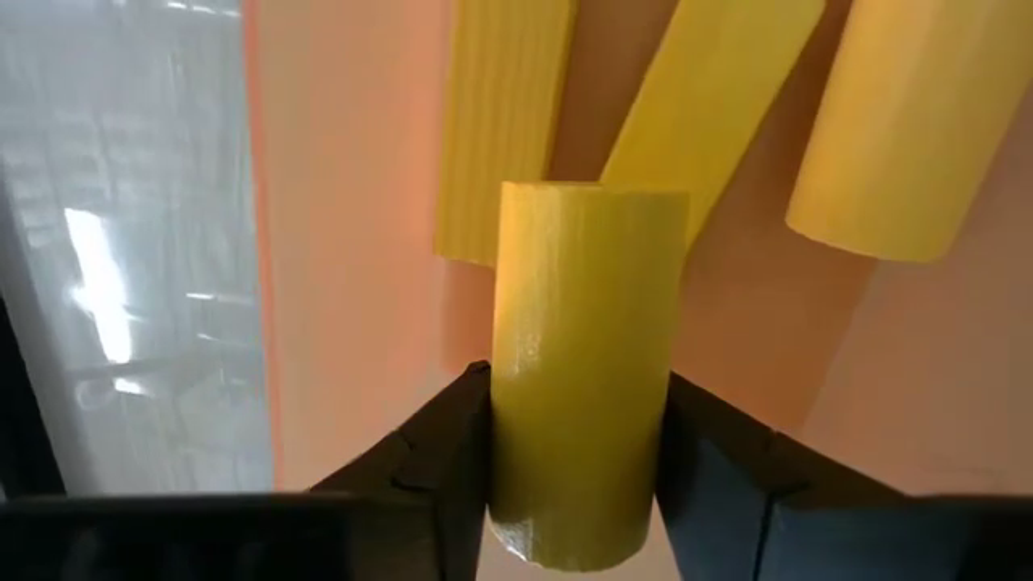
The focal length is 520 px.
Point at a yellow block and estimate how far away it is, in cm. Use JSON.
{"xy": [589, 236], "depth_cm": 7.4}
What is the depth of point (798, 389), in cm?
14.7
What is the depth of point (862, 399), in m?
0.147
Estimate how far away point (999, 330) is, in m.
0.131
